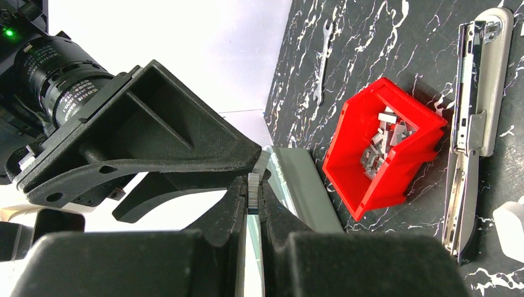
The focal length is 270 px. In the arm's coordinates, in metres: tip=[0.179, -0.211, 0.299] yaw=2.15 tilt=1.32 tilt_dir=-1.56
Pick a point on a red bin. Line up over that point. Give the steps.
Red bin: pixel (366, 194)
Spot straight below the gripper: right of the picture
Offset right in the picture: about -0.145 m
Offset up in the picture: about -0.113 m
Picture right, in the arm's axes = (cos(yaw), sin(yaw)) = (cos(2.15), sin(2.15)) = (-0.547, 0.837)
Picture up, in the arm's axes = (-sin(yaw), cos(yaw)) = (-0.837, -0.547)
Move = offset right * picture right + offset up * picture up = -0.145 * (-0.547, 0.837) + (-0.113) * (-0.837, -0.547) = (0.174, -0.060) m
Target = tip + move = (0.179, -0.211) + (0.174, -0.060) = (0.353, -0.271) m
Distance to move = sqrt(0.174^2 + (-0.060)^2) = 0.184 m
Lined up before the move (within 0.02 m)? 0.184 >= 0.02, so no
